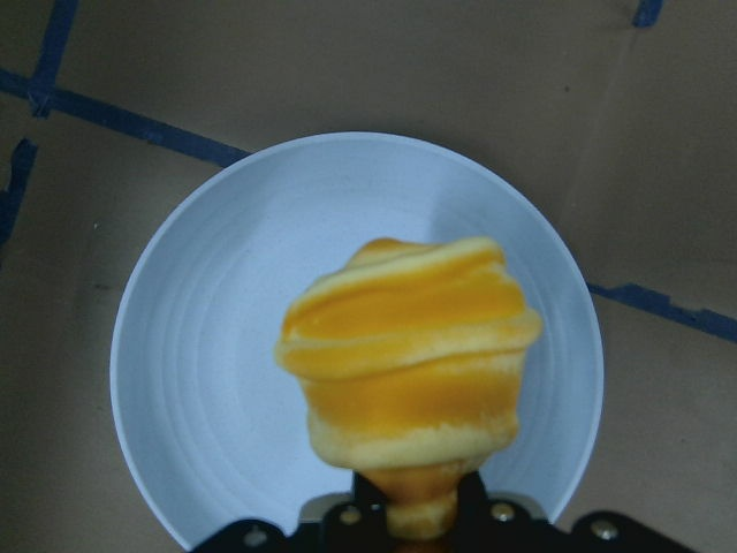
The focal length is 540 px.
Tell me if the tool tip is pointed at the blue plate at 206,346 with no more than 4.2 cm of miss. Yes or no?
no

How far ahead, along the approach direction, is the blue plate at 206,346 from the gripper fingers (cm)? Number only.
7.9

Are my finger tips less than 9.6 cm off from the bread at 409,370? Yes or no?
yes

